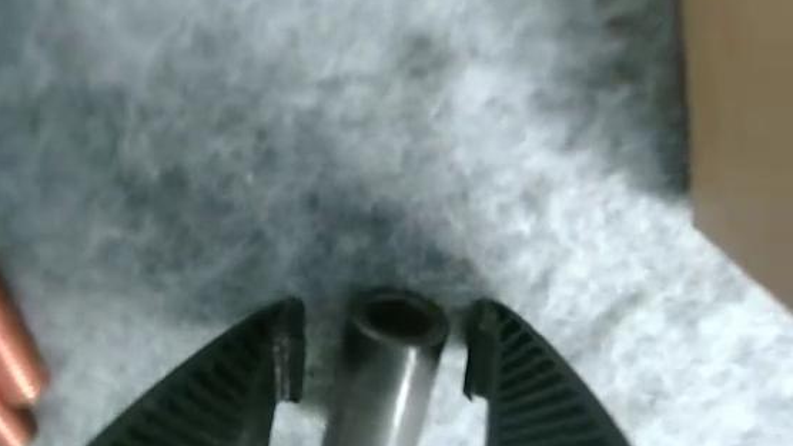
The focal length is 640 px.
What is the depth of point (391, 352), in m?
0.101
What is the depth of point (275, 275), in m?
0.116
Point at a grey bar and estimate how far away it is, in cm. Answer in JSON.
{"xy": [395, 334], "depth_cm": 10.5}
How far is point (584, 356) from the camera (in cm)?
12.1
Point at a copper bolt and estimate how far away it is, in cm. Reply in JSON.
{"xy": [4, 429], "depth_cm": 12.4}
